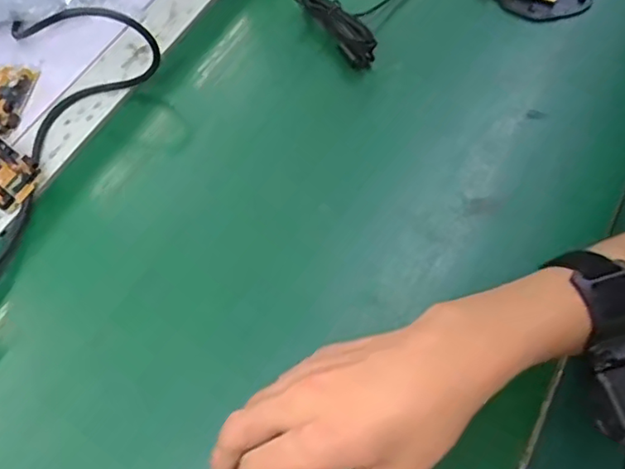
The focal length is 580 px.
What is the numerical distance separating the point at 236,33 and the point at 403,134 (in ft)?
0.617

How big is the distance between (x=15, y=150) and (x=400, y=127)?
0.319 metres

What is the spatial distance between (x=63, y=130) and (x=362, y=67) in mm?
263

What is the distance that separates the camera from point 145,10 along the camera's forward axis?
0.545 m

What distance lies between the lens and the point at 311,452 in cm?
29.1

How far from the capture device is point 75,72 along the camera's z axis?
0.516 meters

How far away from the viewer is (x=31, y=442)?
1.346 feet

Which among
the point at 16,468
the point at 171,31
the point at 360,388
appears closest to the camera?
the point at 360,388

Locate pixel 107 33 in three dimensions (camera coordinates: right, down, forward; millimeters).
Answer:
(-197, -192, 543)

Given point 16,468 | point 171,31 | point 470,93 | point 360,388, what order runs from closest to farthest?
point 360,388 → point 16,468 → point 470,93 → point 171,31

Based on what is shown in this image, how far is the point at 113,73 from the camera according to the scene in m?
0.512

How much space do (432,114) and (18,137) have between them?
0.348 meters

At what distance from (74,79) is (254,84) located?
163 millimetres

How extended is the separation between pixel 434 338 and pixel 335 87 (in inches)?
10.65

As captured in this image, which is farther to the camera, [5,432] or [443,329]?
[5,432]

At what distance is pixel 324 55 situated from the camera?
50.8 cm

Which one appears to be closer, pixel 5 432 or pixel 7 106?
pixel 5 432

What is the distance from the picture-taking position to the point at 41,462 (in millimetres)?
409

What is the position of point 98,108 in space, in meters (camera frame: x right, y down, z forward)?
(-0.186, -0.110, 0.497)

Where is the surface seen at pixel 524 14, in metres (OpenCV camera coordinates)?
(0.191, -0.199, 0.524)

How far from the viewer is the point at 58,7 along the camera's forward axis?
0.521 meters

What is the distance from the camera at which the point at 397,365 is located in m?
0.304

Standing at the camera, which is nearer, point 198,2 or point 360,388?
point 360,388
